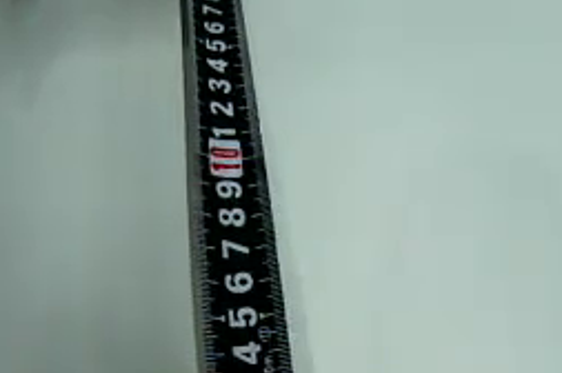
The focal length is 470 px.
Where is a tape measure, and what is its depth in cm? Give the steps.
Location: (243, 331)
Edge pixels: (191, 233), (271, 223)
Apparent span = sqrt((271 - 191)^2 + (233 - 223)^2) = 81 px
True span: about 2.2 cm
Distance from the camera = focal length * true span / apparent span = 470 * 2.2 / 81 = 12.8 cm
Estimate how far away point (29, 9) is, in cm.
19.6
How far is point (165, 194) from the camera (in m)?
0.157
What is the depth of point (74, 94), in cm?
17.4
